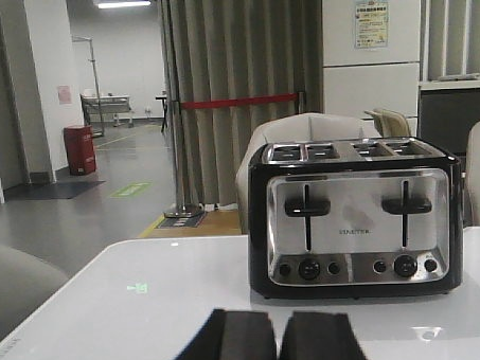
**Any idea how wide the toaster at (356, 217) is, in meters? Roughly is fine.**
About 0.25 meters, judging by the image.

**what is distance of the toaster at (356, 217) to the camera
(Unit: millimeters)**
About 618 millimeters from the camera.

